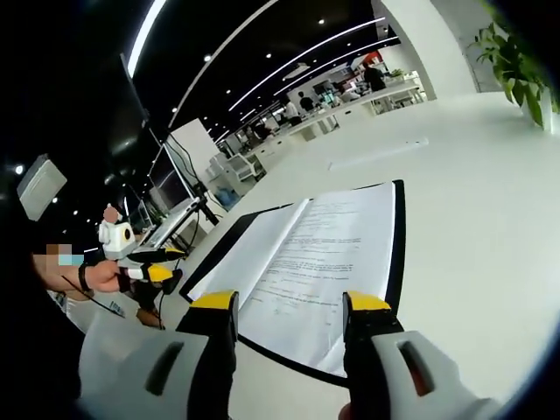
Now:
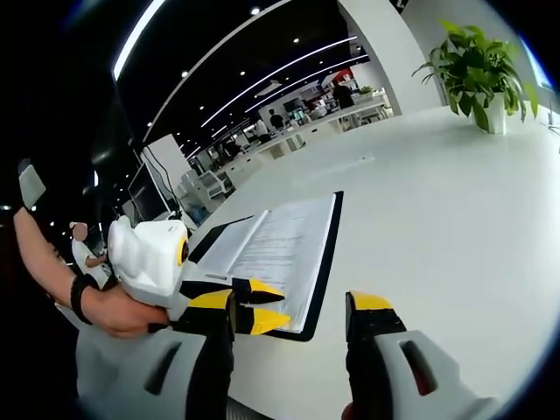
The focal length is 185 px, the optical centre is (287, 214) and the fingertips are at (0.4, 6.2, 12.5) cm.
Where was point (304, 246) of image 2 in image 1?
[363, 246]
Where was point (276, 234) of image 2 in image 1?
[322, 230]
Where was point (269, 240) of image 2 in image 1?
[314, 237]
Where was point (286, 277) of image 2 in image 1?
[344, 283]
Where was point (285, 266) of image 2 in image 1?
[341, 269]
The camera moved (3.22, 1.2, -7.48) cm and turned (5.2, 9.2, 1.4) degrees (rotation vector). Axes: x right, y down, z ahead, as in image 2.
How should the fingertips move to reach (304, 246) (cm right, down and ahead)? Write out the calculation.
Match in image 1: (363, 246)
Lens distortion: too large to triangulate
Depth by eye ≈ 29.4 cm
Right of the camera = (x - centre x) · depth / focal length = (304 - 287) · 29.4 / 185 = 2.7 cm
Down from the camera = (y - centre y) · depth / focal length = (246 - 214) · 29.4 / 185 = 5.1 cm
From the fingertips = (right, down, depth) - fingertips = (2.7, 5.1, 29.4) - (0.4, 6.2, 12.5) = (2.3, -1.1, 16.9) cm
Between the fingers? no
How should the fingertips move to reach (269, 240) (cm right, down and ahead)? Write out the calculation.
Match in image 1: (314, 237)
Lens distortion: small
Without the rotation = (314, 237) rotated by (-5.2, -9.2, -1.4) degrees = (285, 254)
Shift in x = 285 - 269 = 16 px
Pixels from centre = 285 - 287 = -2 px
Depth = (focal length · move right - pixels from centre · move ahead) / shift = (185 · 3.22 - (-2) · (-7.48)) / 16 = (595.7 - 14.96) / 16 = 580.74 / 16 = 36.3 cm
Right of the camera = (x - centre x) · depth / focal length = (269 - 287) · 36.3 / 185 = -3.5 cm
Down from the camera = (y - centre y) · depth / focal length = (240 - 214) · 36.3 / 185 = 5.1 cm
From the fingertips = (right, down, depth) - fingertips = (-3.5, 5.1, 36.3) - (0.4, 6.2, 12.5) = (-3.9, -1.1, 23.8) cm
Between the fingers? no
